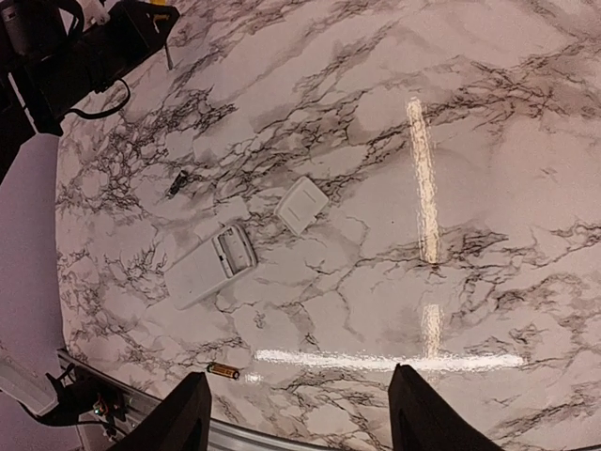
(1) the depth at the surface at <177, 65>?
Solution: 410 millimetres
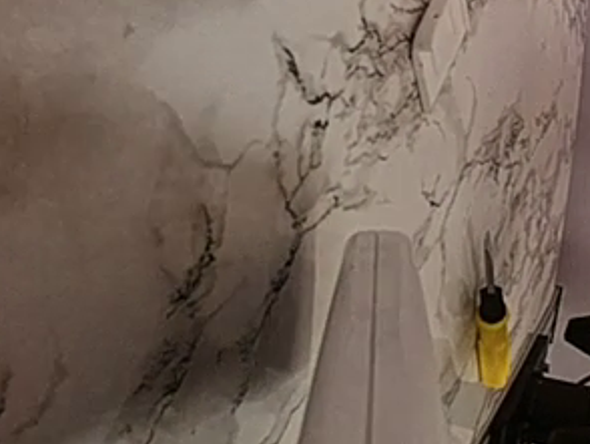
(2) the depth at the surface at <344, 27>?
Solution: 166 millimetres
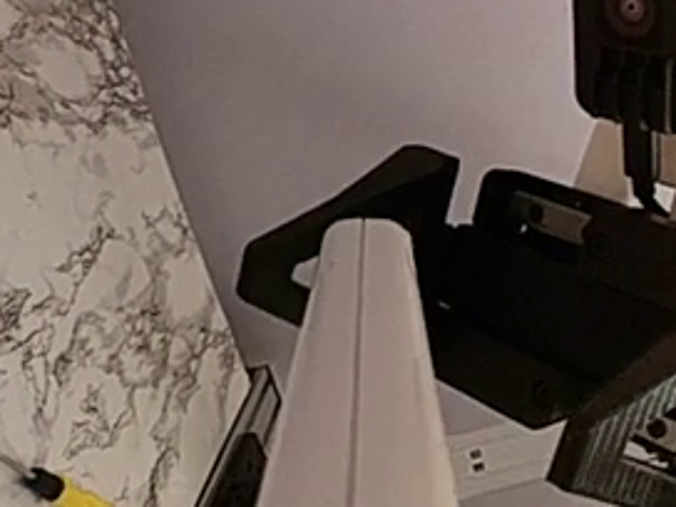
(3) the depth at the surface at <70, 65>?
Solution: 609 millimetres
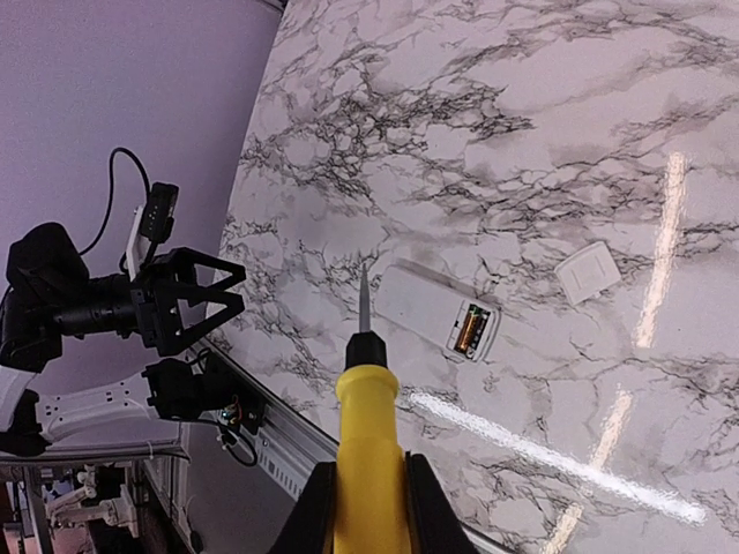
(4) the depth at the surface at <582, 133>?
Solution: 294 millimetres
